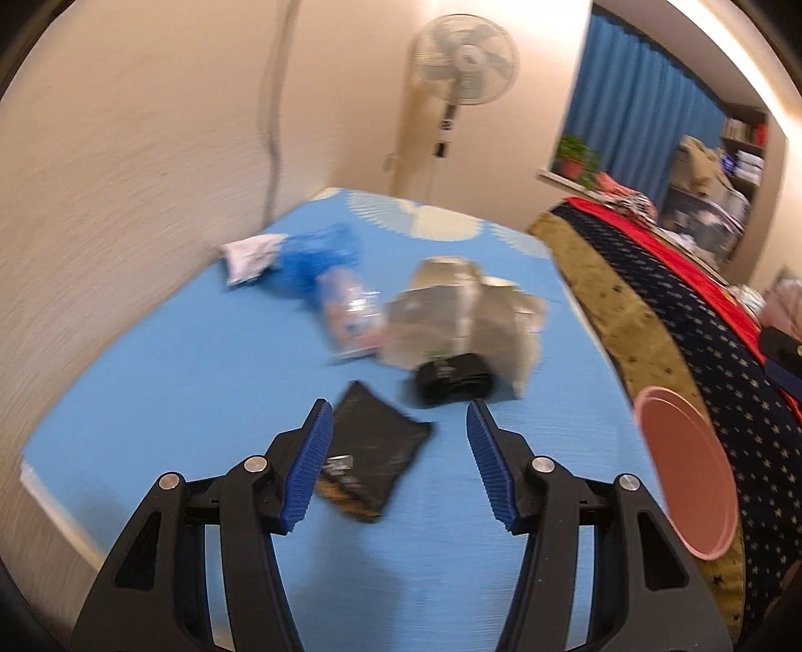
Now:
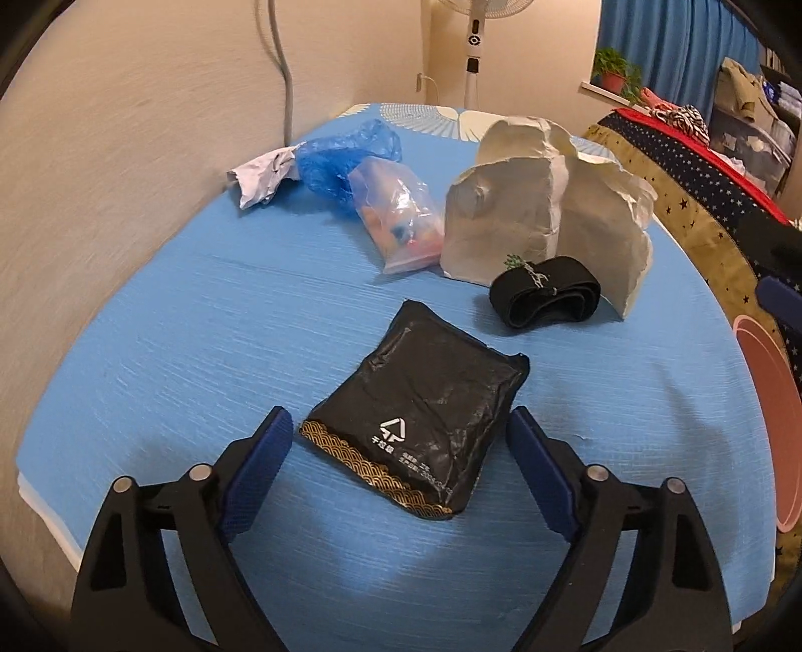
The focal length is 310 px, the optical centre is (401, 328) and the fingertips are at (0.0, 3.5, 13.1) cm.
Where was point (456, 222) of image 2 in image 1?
[393, 326]
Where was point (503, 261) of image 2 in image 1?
[425, 355]
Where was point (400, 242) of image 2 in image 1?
[351, 336]
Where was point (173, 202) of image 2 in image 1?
[172, 267]
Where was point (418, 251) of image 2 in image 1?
[364, 344]
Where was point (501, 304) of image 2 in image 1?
[419, 387]
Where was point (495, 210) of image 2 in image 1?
[421, 320]
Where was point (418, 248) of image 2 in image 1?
[365, 341]
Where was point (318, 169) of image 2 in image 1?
[294, 266]
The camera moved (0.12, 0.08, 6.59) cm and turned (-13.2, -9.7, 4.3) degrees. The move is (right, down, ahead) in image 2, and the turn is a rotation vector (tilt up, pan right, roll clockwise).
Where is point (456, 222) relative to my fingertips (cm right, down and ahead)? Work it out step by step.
Same point in image 1: (393, 326)
Lens distortion: too large to triangulate
Depth ≈ 15.2 cm
Right of the camera ≈ 2.9 cm
Down from the camera ≈ -5.5 cm
From the fingertips = (right, down, depth) − fingertips = (2.9, -5.5, 15.2) − (0.0, 3.5, 13.1) = (2.9, -9.0, 2.1) cm
Would closing now pinch that exact spot? no
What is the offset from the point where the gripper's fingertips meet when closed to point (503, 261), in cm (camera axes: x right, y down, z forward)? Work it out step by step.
Same point in image 1: (425, 355)
Lens distortion: too large to triangulate
Depth ≈ 16.0 cm
Right of the camera ≈ 5.6 cm
Down from the camera ≈ -3.6 cm
From the fingertips = (right, down, depth) − fingertips = (5.6, -3.6, 16.0) − (0.0, 3.5, 13.1) = (5.6, -7.1, 2.9) cm
Would closing now pinch that exact spot? no
